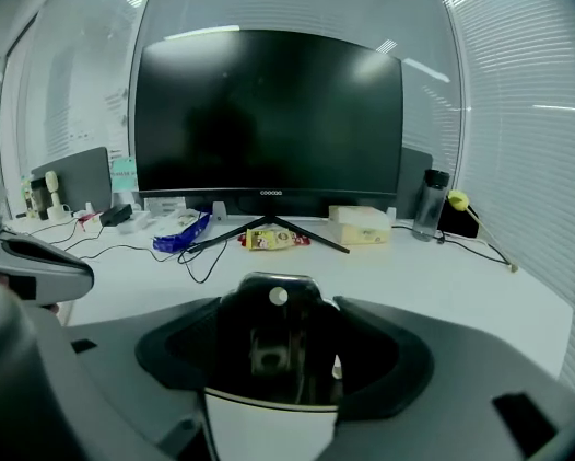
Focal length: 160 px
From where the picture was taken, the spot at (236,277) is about 0.256 meters away.
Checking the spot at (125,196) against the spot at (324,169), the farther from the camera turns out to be the spot at (125,196).
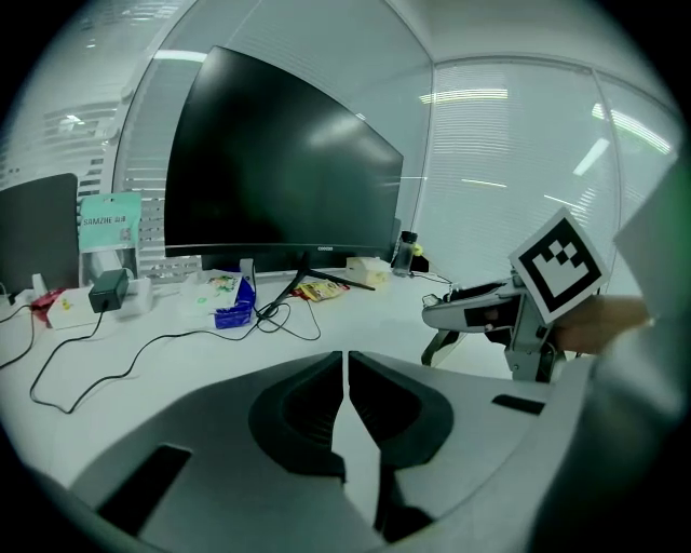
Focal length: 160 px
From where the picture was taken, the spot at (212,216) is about 0.198 meters away.
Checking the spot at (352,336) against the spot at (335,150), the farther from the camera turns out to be the spot at (335,150).
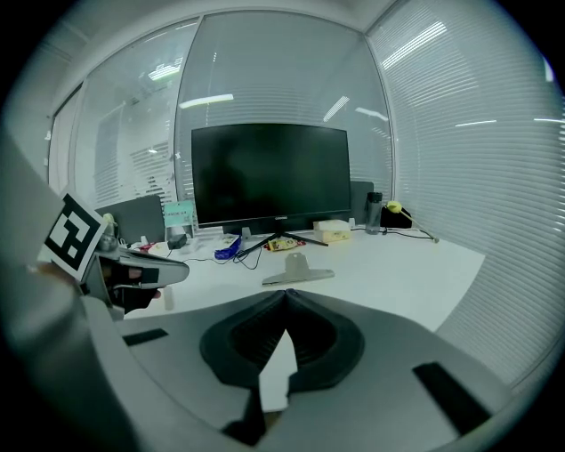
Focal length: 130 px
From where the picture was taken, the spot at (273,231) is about 0.626 meters away.
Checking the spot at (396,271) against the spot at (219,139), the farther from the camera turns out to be the spot at (219,139).
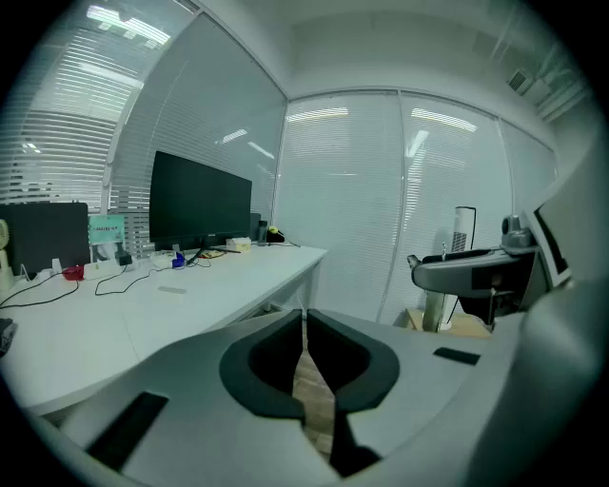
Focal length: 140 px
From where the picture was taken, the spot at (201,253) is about 0.651 meters away.
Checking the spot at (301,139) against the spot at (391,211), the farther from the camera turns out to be the spot at (301,139).
